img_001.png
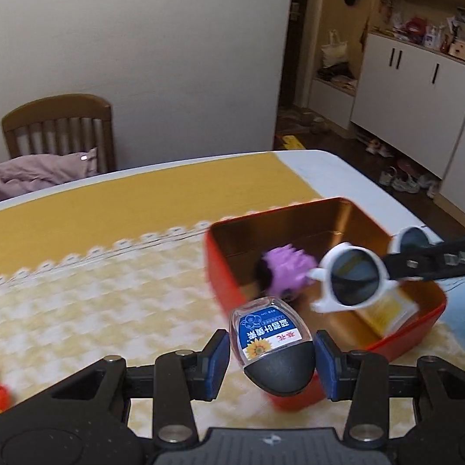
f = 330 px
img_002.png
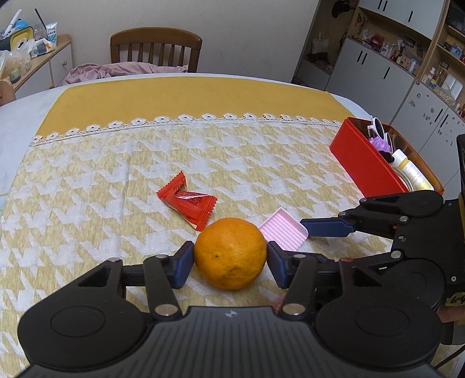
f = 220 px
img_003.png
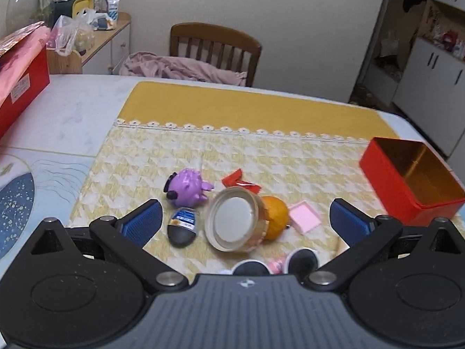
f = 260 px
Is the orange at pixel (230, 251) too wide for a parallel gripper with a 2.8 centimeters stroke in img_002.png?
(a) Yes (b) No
(a)
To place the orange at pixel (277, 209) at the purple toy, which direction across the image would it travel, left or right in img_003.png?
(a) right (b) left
(b)
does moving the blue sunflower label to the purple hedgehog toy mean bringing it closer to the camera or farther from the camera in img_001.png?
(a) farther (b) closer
(a)
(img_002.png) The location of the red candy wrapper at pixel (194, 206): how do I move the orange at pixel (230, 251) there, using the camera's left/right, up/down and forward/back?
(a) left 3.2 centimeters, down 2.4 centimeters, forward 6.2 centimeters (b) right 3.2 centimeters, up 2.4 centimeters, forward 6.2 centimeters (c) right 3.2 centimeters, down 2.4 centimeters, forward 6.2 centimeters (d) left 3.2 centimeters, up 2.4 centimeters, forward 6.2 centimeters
(d)
